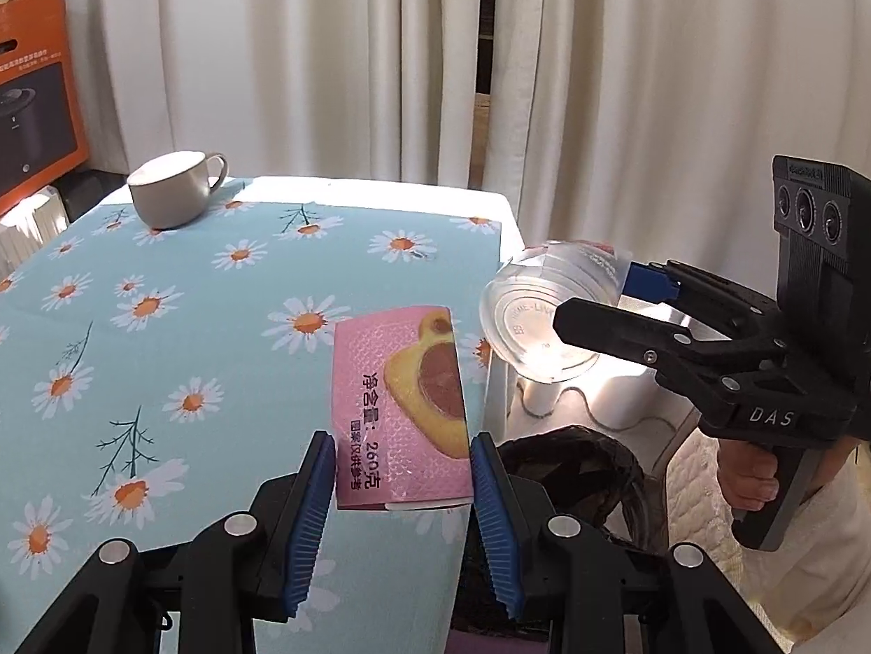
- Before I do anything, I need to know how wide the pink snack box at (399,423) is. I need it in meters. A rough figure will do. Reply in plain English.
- The real width of the pink snack box at (399,423) is roughly 0.04 meters.
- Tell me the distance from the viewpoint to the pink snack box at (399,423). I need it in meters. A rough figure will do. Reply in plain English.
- The distance from the camera to the pink snack box at (399,423) is 0.12 meters.
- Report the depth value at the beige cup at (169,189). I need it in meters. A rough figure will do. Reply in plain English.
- Looking through the camera, the beige cup at (169,189) is about 0.41 meters away.
